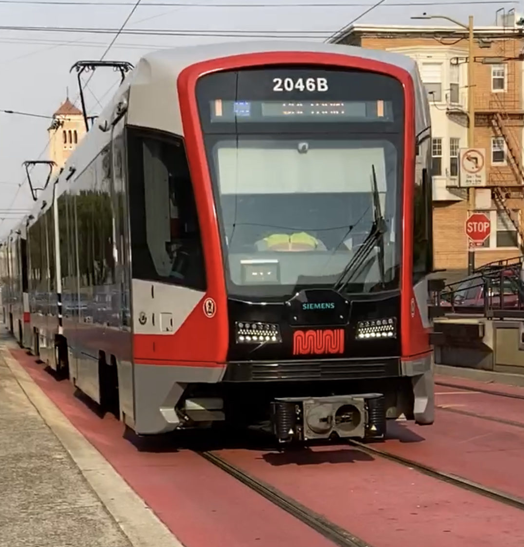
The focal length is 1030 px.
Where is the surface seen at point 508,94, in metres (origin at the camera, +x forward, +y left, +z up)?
(41.88, -10.06, 7.32)

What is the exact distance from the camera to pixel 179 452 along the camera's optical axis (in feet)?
32.3

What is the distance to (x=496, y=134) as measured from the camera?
138 feet

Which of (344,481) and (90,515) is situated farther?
(344,481)

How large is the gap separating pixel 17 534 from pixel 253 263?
306 centimetres

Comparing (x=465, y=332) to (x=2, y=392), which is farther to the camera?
(x=465, y=332)

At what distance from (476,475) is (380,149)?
2.87m

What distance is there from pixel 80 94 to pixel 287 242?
19.6 meters

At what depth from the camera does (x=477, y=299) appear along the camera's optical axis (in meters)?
24.6

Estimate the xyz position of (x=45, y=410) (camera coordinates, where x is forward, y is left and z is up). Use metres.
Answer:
(13.74, 2.90, -1.83)

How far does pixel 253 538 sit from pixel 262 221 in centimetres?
298

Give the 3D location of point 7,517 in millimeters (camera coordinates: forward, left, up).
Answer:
(6958, 1731, -1657)

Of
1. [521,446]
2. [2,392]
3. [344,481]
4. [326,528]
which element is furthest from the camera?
[2,392]

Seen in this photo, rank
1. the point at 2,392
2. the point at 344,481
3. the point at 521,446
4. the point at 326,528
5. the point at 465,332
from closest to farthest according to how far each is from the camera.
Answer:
the point at 326,528
the point at 344,481
the point at 521,446
the point at 2,392
the point at 465,332

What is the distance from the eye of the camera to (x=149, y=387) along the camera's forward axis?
8.77 m

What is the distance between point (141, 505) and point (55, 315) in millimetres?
10400

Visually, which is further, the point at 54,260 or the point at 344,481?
the point at 54,260

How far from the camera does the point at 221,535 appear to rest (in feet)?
21.7

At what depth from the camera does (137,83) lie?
892 cm

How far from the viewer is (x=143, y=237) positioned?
8848mm

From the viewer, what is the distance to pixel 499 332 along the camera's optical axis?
1798 centimetres

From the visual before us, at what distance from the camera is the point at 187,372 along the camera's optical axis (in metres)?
8.59

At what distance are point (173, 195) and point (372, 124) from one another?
72.4 inches
